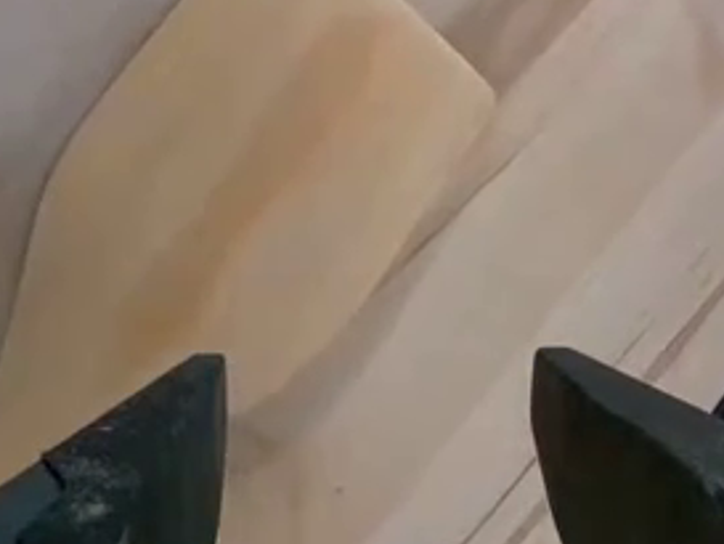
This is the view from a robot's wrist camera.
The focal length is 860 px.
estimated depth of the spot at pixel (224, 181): 15.9 centimetres
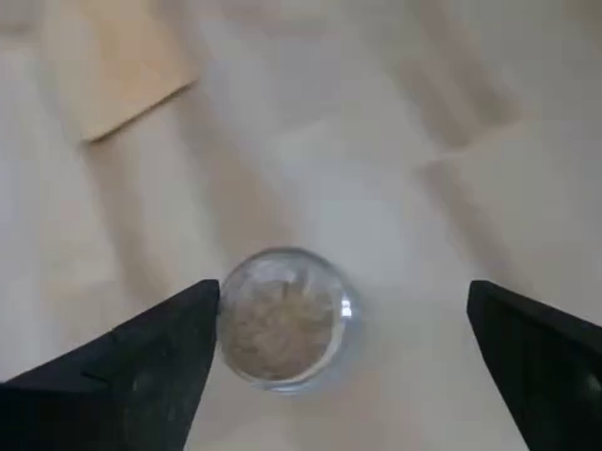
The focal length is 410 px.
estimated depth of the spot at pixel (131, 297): 17.9 centimetres
